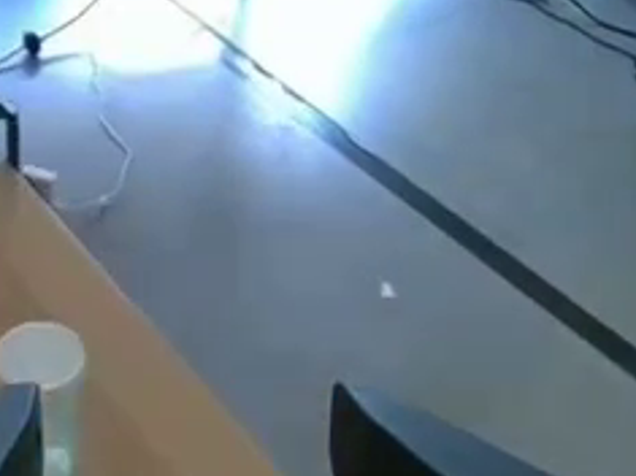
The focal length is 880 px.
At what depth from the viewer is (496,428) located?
1.660 metres

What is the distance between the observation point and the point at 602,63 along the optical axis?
277.4 centimetres

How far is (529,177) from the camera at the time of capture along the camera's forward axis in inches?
89.50

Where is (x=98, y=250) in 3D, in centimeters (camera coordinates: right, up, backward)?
(-45.9, -2.5, -179.1)

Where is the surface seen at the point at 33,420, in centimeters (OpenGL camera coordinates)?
(-3.1, -2.0, -9.2)

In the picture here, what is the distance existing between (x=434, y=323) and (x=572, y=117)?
36.91 inches

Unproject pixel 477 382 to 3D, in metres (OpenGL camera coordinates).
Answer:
(0.285, -0.272, -1.735)

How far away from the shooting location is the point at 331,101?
2.376 meters

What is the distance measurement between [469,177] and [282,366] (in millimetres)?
802

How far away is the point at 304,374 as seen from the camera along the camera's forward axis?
1656 mm

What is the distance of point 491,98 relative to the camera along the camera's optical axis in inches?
99.11

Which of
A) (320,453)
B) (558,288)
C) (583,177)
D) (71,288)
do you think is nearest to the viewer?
(71,288)

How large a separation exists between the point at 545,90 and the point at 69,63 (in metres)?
1.303

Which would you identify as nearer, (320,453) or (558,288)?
(320,453)

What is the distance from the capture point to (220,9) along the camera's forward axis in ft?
8.711

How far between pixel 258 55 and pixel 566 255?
0.982 metres

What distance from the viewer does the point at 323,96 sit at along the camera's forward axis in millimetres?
2392

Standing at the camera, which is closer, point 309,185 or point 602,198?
point 309,185

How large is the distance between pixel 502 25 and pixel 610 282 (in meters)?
1.107

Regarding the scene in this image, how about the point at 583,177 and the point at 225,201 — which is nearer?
the point at 225,201

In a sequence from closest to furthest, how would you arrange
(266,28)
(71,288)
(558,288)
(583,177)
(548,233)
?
1. (71,288)
2. (558,288)
3. (548,233)
4. (583,177)
5. (266,28)

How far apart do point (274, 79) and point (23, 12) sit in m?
0.785

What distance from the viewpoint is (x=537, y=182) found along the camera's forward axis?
88.95 inches
